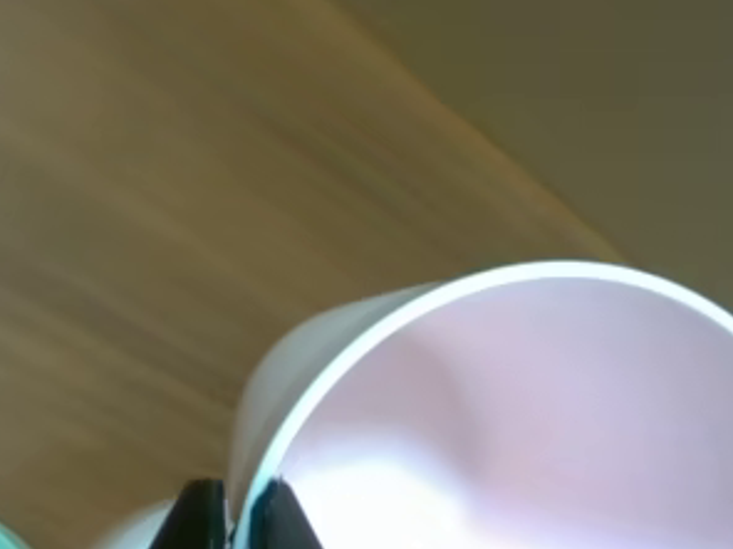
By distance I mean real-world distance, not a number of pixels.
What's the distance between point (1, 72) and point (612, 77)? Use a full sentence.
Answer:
Measured point to point, point (1, 72) and point (612, 77) are 318 millimetres apart.
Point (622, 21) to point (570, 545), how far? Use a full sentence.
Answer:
The segment joining point (622, 21) and point (570, 545) has a length of 338 millimetres.
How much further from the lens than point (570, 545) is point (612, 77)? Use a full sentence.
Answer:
Behind point (570, 545), at a greater camera distance, sits point (612, 77), by 305 millimetres.
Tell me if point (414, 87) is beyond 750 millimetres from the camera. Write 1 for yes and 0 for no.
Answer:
0
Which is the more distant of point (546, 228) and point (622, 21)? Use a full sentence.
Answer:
Of point (546, 228) and point (622, 21), the more distant from the viewpoint is point (546, 228).
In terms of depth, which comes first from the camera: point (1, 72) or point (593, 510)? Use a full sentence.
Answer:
Looking at point (1, 72) and point (593, 510), what sits nearer the lens is point (593, 510).
